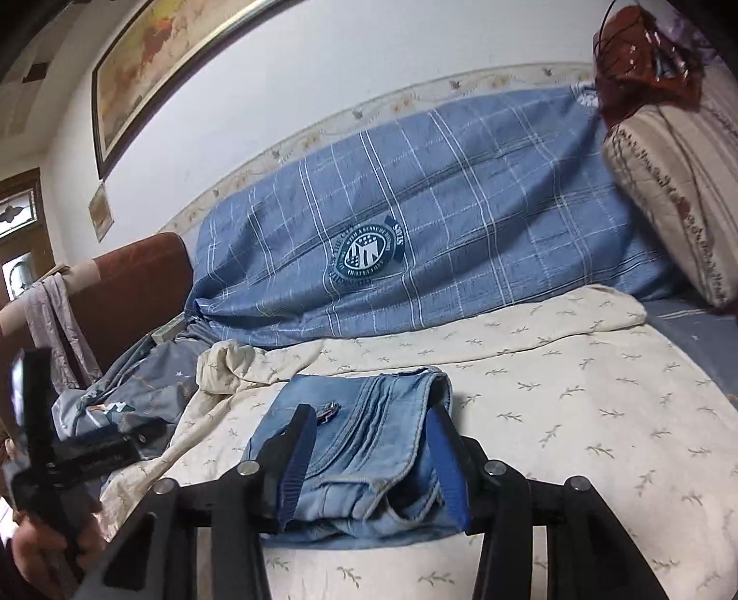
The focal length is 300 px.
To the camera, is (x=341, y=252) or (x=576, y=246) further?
(x=341, y=252)

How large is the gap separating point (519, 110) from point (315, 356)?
645mm

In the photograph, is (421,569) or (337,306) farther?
(337,306)

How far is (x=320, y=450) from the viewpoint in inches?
9.37

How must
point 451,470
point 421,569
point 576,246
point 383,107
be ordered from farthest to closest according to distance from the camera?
point 383,107
point 576,246
point 421,569
point 451,470

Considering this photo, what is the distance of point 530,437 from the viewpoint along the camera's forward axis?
218 millimetres

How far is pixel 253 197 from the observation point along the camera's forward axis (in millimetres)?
685

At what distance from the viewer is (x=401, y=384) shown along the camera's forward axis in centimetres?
27.4

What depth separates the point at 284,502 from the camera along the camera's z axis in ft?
0.221

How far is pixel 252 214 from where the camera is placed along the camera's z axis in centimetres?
66.2

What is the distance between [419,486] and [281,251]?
1.928 feet

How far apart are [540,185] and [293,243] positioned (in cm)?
51.3

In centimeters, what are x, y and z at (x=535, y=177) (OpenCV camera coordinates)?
(28.4, -22.0, 42.6)

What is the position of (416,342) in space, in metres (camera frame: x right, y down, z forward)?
(0.077, 0.068, 0.474)

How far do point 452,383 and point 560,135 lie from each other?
498 mm

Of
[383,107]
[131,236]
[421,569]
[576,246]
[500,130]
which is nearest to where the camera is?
[421,569]

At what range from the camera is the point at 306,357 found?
57.0 cm

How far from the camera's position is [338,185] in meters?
0.593

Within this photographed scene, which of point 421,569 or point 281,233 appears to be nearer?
point 421,569

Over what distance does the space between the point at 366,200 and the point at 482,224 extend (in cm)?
23.5

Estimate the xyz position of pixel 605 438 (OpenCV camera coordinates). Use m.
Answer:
(0.199, 0.108, 0.168)

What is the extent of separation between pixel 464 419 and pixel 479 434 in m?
0.029

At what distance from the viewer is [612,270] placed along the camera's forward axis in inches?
15.16
